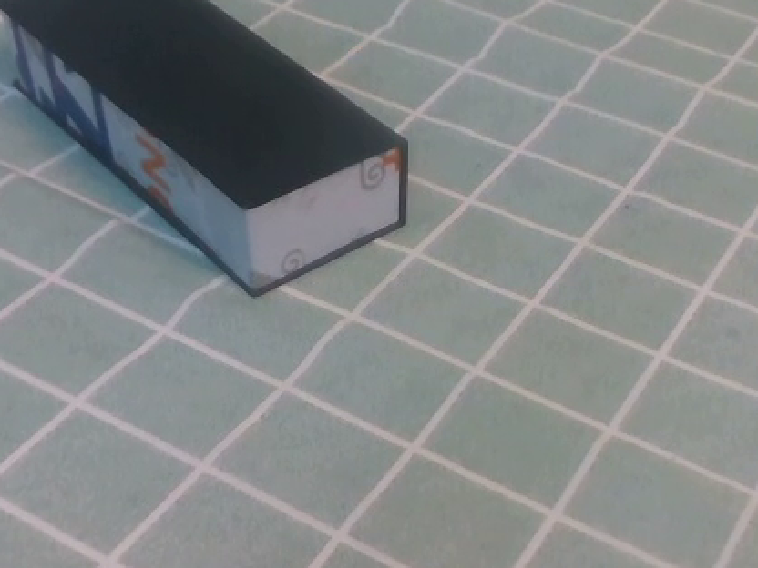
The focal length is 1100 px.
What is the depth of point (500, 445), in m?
0.35
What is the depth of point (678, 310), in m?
0.40
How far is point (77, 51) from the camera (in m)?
0.42
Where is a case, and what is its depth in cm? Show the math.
Location: (208, 117)
Edges: (132, 186), (262, 38)
Span in pixels = √((262 − 132)² + (186 − 38)²) = 197 px
Real span ≈ 7.7 cm
Distance from the camera = focal length × real span / span in pixels = 1100 × 7.7 / 197 = 43.0 cm
